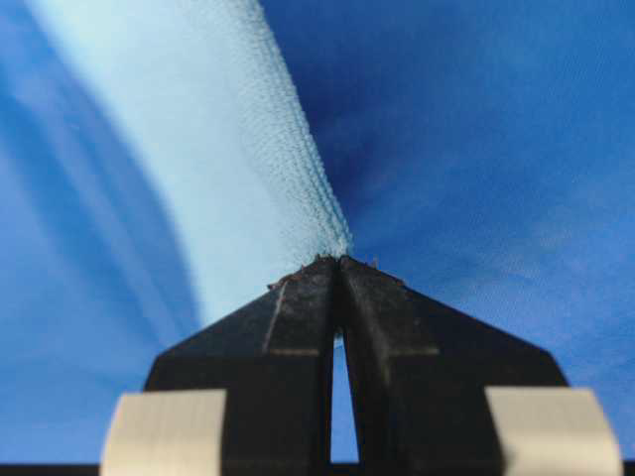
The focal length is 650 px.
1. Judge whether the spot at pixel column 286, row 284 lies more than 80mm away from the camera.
Yes
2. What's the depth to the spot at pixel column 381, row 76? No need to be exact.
28cm
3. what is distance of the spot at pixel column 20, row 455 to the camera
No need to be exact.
30cm
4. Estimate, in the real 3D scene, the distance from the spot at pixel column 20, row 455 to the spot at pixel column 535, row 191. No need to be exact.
26cm
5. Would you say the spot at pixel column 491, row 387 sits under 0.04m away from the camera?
No
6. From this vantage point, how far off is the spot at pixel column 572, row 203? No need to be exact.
28cm
